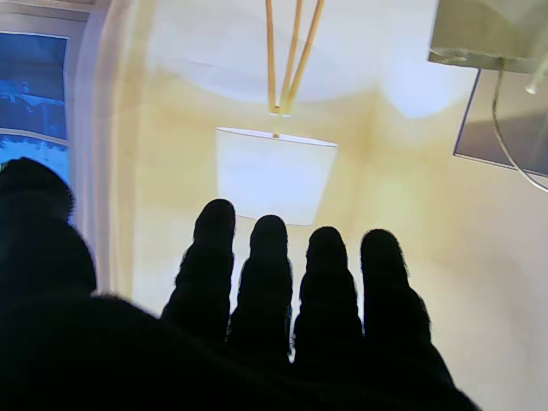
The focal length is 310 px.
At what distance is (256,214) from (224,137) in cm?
17.1

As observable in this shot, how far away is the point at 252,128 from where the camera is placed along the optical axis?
0.624 meters

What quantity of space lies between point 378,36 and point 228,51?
0.272 m

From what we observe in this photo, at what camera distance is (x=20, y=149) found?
68.8cm

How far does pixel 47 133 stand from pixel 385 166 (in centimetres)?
73.8

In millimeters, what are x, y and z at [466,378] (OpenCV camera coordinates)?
(379, 345, 653)

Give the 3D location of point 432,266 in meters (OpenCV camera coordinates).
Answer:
(0.297, 0.114, 0.614)

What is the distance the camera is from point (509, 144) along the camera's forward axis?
51.3cm

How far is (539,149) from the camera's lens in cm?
50.2

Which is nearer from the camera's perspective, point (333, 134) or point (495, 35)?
point (495, 35)

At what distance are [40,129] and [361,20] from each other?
71.1 cm

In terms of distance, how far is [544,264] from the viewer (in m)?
0.556

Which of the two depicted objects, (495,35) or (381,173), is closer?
(495,35)

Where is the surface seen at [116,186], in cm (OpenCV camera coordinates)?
(-36.0, -4.3, 68.2)

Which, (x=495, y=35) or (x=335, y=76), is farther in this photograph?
(x=335, y=76)

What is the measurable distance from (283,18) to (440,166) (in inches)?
15.07

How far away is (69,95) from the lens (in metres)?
0.643

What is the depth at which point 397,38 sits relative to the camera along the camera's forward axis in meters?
0.519

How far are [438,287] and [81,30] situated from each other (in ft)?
2.908

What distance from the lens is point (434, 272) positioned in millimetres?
617

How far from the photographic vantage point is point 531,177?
51.9 cm
